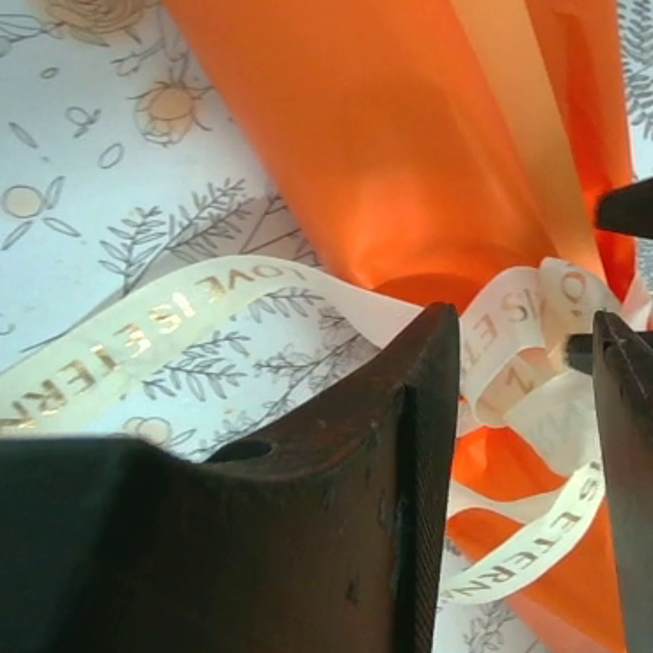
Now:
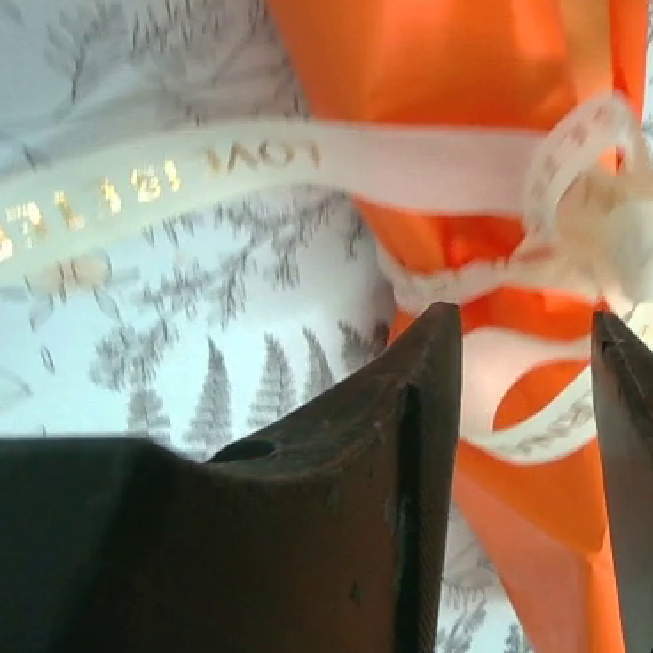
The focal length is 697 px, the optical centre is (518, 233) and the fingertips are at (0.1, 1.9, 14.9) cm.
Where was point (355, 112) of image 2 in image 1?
[357, 278]
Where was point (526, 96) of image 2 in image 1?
[503, 239]
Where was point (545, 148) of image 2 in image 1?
[528, 283]
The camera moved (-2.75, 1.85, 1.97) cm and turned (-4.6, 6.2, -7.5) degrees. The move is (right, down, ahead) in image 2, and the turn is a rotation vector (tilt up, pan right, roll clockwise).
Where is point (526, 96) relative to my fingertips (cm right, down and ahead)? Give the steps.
In image 1: (503, 239)
Lens distortion: small
With the camera's turn undone = (503, 239) rotated by (4.6, -6.2, 7.5) degrees = (430, 176)
Shift in x = 430 - 526 = -96 px
Pixels from centre = 430 - 518 = -88 px
Depth = (focal length · move right - pixels from centre · move ahead) / shift = (697 · (-2.75) - (-88) · 1.97) / (-96) = (-1916.75 - (-173.36)) / (-96) = -1743.39 / (-96) = 18.2 cm
Right of the camera = (x - centre x) · depth / focal length = (526 - 518) · 18.2 / 697 = 0.2 cm
Down from the camera = (y - centre y) · depth / focal length = (96 - 233) · 18.2 / 697 = -3.6 cm
From the fingertips = (right, down, depth) - fingertips = (0.2, -3.6, 18.2) - (0.1, 1.9, 14.9) = (0.1, -5.5, 3.3) cm
Would closing now pinch that exact spot? no
